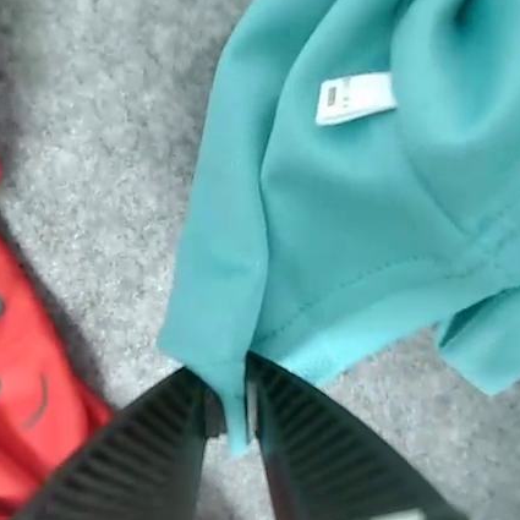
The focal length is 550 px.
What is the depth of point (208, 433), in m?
0.120
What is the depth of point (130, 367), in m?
0.165
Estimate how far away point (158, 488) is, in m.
0.088
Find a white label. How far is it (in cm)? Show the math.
Position in the image: (356, 97)
Endpoints: (319, 105), (392, 90)
Span in pixels = √((392 - 319)² + (105 - 90)²) = 75 px
Real span ≈ 1.7 cm
Depth = focal length · real span / span in pixels = 550 · 1.7 / 75 = 12.5 cm
